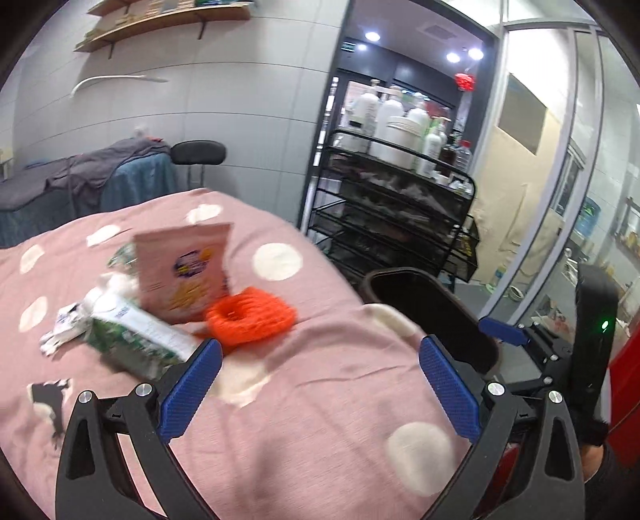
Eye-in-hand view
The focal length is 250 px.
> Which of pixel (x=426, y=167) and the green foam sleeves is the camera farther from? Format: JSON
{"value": null}
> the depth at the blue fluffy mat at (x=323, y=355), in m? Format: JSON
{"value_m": null}
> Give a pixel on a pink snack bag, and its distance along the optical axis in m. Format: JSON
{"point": [182, 268], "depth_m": 0.190}
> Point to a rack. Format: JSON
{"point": [400, 208]}
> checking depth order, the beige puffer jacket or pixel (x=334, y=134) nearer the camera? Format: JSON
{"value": null}
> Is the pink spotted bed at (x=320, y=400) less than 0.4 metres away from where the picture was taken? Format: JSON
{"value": true}
